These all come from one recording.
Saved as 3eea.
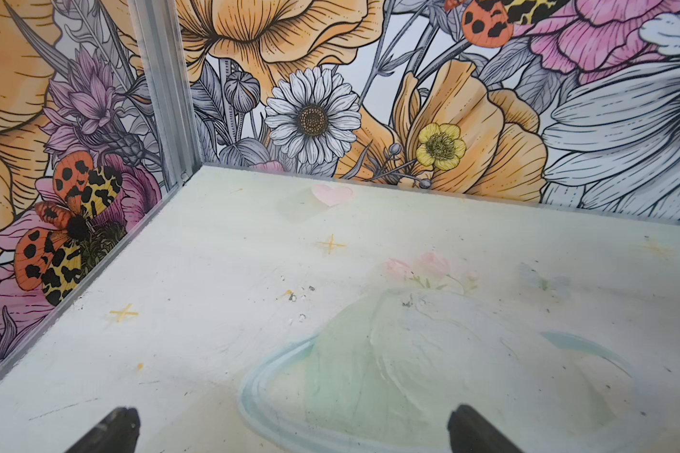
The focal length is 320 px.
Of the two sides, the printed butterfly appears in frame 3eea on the left.
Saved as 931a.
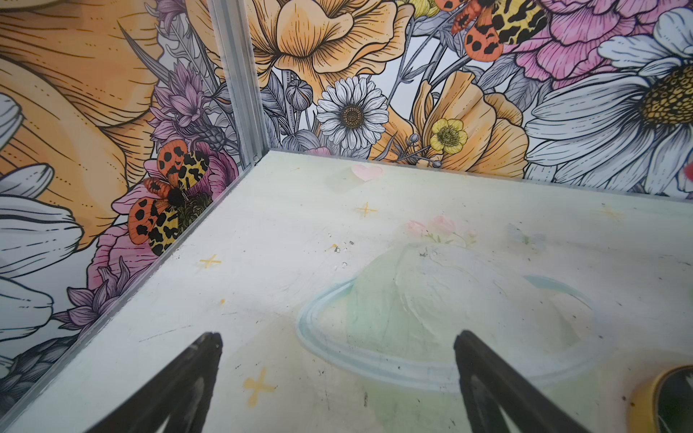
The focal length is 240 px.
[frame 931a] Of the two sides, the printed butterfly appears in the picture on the left.
